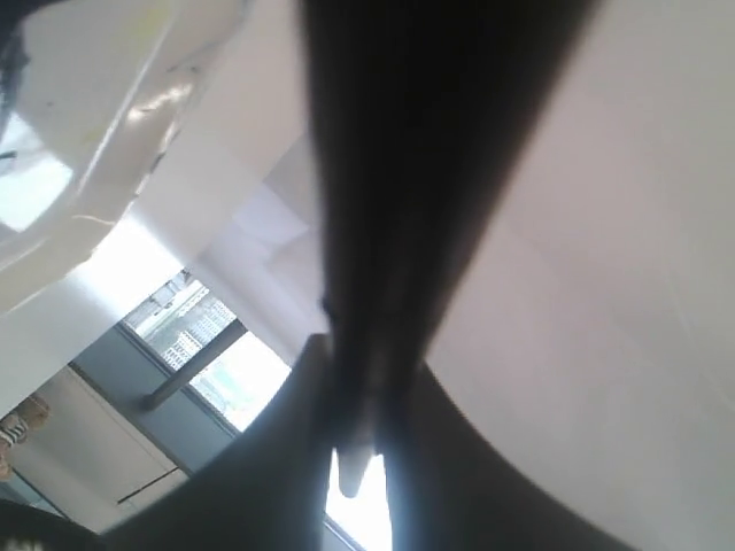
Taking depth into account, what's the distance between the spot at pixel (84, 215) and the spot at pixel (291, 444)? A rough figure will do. A straight line from the spot at pixel (84, 215) to the spot at pixel (291, 444) would be 176 mm long.
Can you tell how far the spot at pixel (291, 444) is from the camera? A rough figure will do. Measured from the camera, the spot at pixel (291, 444) is 77 mm away.
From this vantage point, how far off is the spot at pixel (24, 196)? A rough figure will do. The spot at pixel (24, 196) appears at a camera distance of 167 mm.
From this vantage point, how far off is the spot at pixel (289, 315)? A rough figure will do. The camera depth at the spot at pixel (289, 315) is 698 mm.
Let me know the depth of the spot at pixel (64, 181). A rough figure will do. The depth of the spot at pixel (64, 181) is 181 mm.
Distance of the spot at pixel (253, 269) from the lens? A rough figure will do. Looking through the camera, the spot at pixel (253, 269) is about 686 mm away.
